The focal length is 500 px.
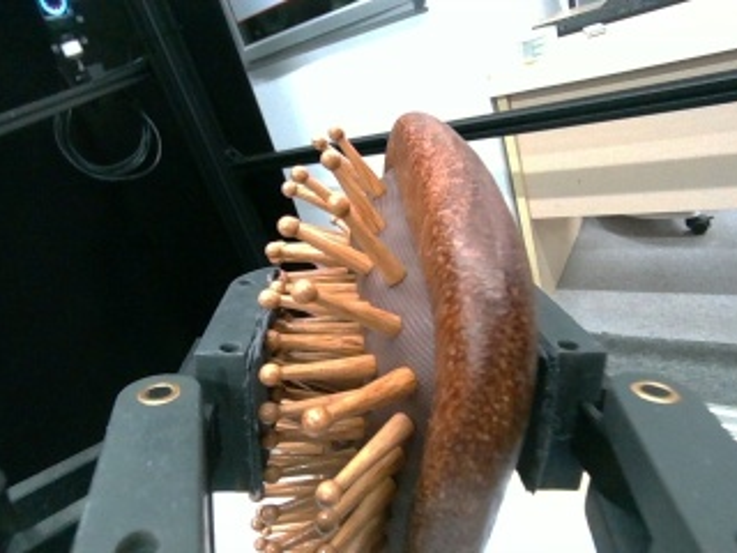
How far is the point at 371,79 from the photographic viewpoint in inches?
53.37

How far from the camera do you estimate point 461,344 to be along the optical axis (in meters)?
0.07

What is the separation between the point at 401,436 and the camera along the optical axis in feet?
0.26

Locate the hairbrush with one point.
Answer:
(424, 346)

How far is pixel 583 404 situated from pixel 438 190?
0.131ft

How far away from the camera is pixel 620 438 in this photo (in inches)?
2.75

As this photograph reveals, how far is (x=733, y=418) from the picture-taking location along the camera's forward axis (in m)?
1.10

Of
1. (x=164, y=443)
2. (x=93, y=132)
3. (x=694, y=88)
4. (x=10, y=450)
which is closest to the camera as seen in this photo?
(x=164, y=443)

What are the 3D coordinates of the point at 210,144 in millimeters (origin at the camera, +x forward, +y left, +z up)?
(1361, 439, 368)

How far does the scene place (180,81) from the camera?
4.158ft

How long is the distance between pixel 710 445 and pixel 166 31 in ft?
4.71

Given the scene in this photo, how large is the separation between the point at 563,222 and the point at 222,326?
1.73 m

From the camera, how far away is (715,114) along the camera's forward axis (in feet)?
3.54

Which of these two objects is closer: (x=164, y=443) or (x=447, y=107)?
(x=164, y=443)

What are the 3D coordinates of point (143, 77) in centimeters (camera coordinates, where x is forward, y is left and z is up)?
(127.7, 59.2, 52.6)

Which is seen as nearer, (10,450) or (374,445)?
(374,445)

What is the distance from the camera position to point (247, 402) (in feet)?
0.25

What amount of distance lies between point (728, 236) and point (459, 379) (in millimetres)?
1913
